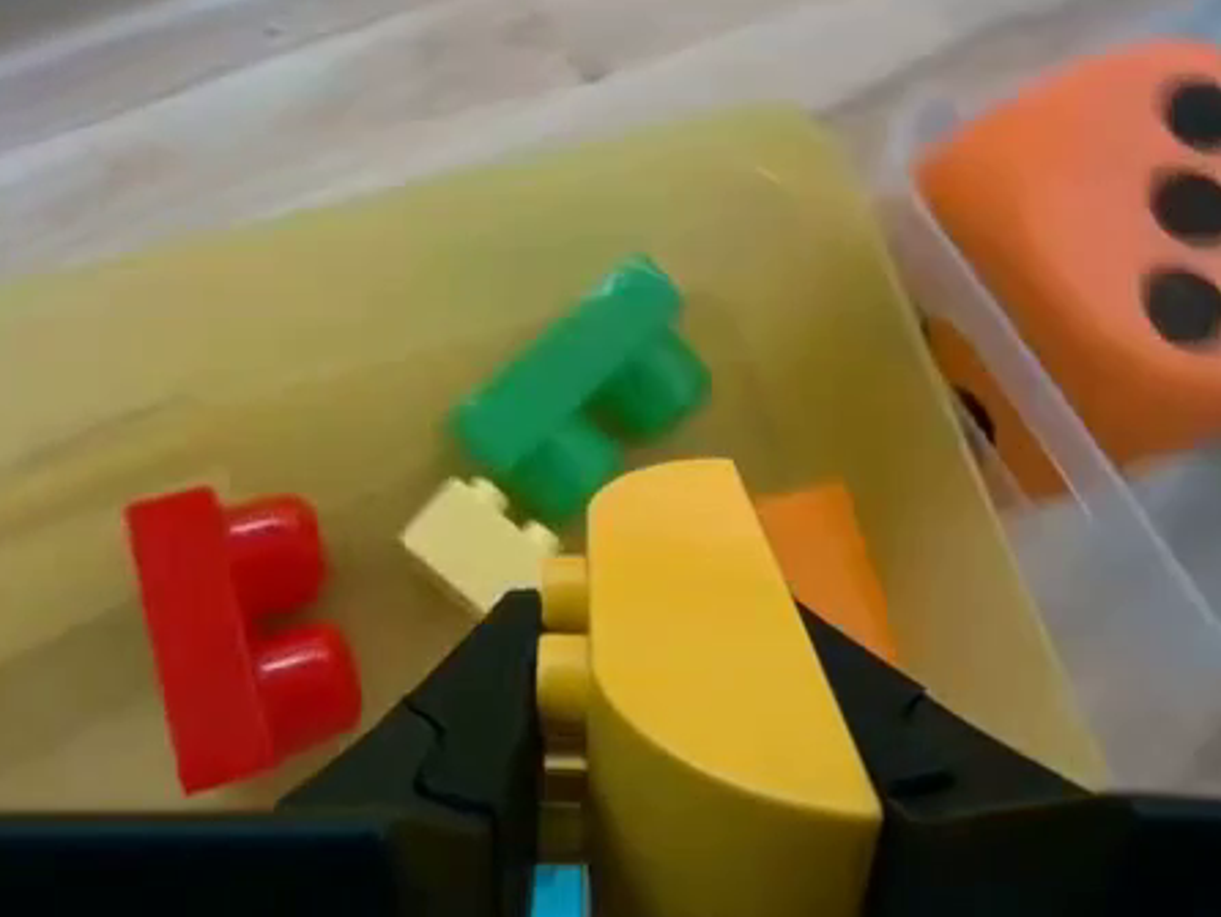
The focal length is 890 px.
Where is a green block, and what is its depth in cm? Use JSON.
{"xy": [606, 381], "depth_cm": 21.1}
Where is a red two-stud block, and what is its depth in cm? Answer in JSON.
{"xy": [258, 691], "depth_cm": 18.9}
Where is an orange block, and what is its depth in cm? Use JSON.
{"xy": [806, 515], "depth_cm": 20.2}
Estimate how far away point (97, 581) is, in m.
0.220
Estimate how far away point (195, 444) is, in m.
0.230
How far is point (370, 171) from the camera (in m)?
0.251
